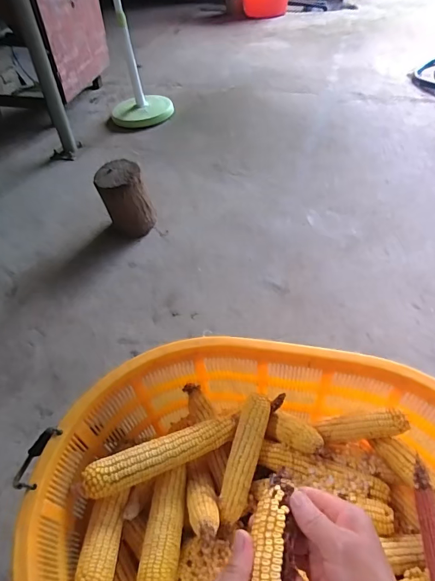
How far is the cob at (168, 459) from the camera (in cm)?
59.4
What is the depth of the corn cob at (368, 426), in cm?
63.2
